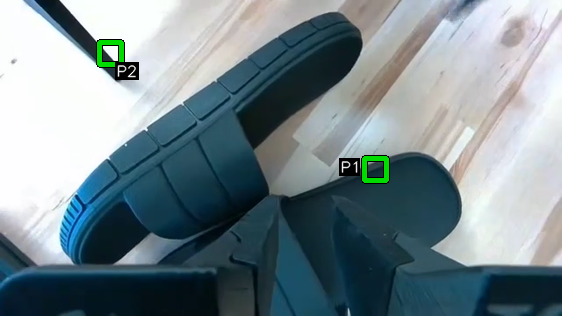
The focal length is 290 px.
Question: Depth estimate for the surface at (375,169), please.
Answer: 243 millimetres

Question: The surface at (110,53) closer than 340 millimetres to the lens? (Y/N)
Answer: Y

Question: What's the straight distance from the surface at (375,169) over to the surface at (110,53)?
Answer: 263 millimetres

